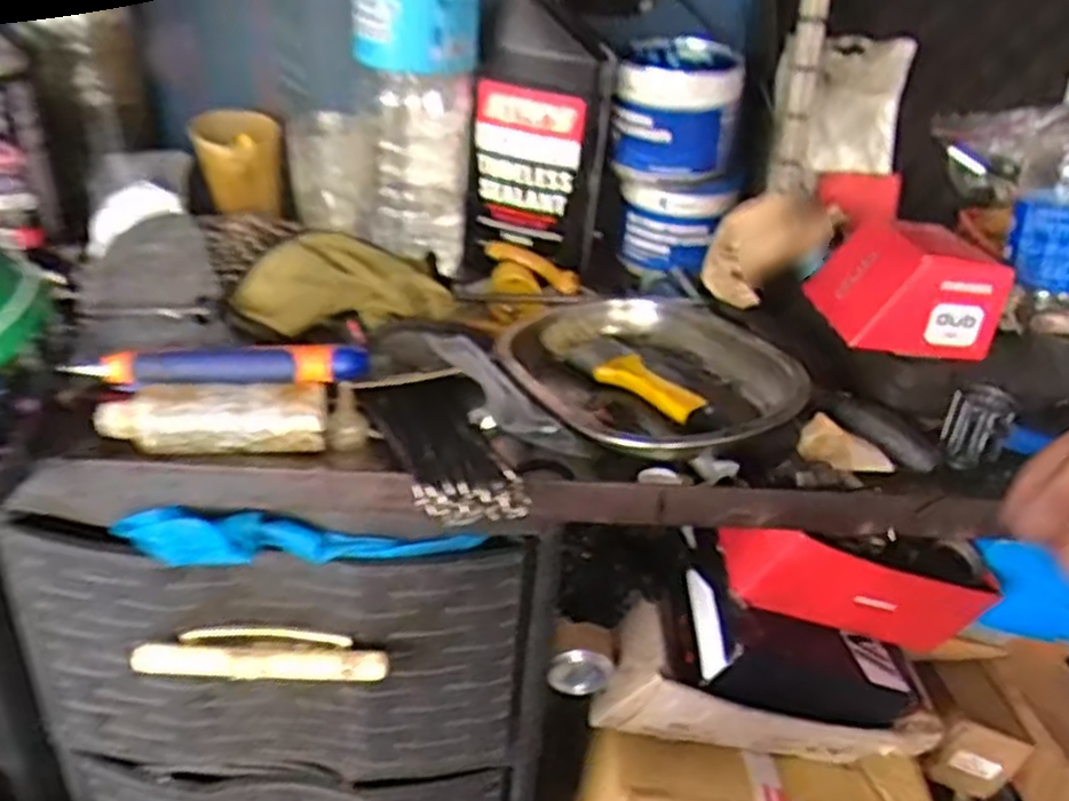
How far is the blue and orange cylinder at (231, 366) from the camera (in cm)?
50.3
